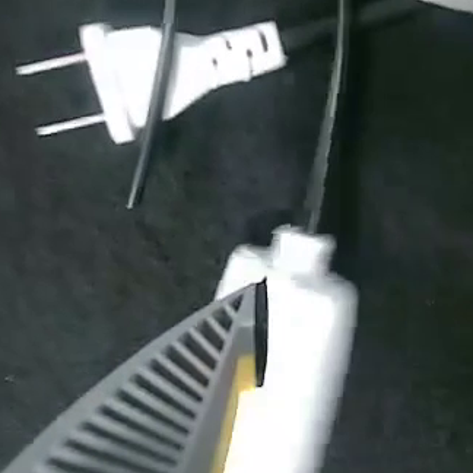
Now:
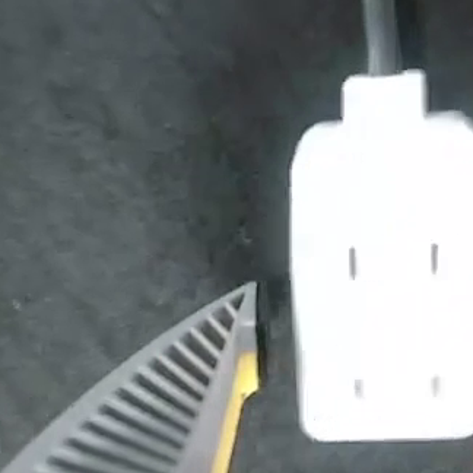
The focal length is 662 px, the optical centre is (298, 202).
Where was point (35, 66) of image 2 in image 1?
[45, 215]
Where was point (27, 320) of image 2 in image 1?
[14, 391]
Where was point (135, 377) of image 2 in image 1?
on the gripper
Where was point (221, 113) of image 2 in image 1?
[175, 257]
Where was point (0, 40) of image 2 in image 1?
[21, 196]
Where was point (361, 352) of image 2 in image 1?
[255, 443]
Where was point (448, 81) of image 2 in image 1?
[336, 250]
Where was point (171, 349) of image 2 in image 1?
on the gripper
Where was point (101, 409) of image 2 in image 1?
on the gripper
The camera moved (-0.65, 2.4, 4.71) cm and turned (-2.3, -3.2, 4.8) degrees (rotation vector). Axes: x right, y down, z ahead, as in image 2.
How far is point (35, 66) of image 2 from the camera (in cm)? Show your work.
In image 1: (45, 215)
Lens distortion: small
Corrected for the turn = (45, 215) rotated by (2.3, 3.2, -4.8) degrees = (87, 208)
Parallax in y = 208 − 66 = 142 px
Pixels from centre = 208 − 202 = 6 px
Depth = (focal length × move down − pixels from centre × move ahead) / parallax = (662 × 2.4 − 6 × 4.71) / 142 = (1588.8 − 28.26) / 142 = 1560.54 / 142 = 11.0 cm
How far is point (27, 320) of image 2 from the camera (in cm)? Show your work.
In image 1: (14, 391)
Lens distortion: small
Corrected for the turn = (14, 391) rotated by (2.3, 3.2, -4.8) degrees = (75, 380)
Parallax in y = 380 − 320 = 60 px
Pixels from centre = 380 − 202 = 178 px
Depth = (focal length × move down − pixels from centre × move ahead) / parallax = (662 × 2.4 − 178 × 4.71) / 60 = (1588.8 − 838.38) / 60 = 750.42 / 60 = 12.5 cm
